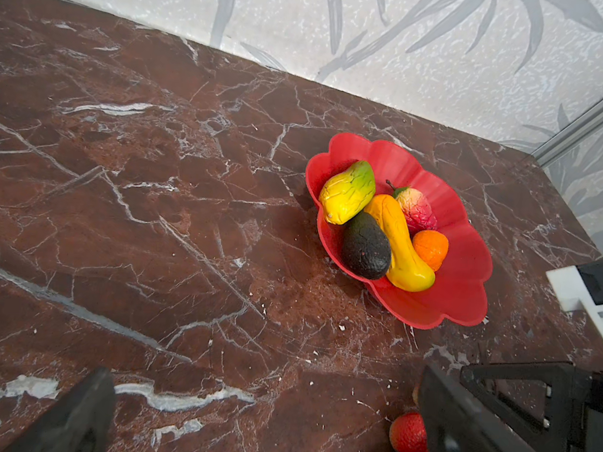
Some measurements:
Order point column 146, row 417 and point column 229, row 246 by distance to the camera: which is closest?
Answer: point column 146, row 417
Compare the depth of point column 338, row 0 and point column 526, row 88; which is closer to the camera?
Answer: point column 338, row 0
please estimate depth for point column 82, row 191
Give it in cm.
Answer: 29.3 cm
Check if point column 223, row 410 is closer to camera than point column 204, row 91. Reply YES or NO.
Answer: YES
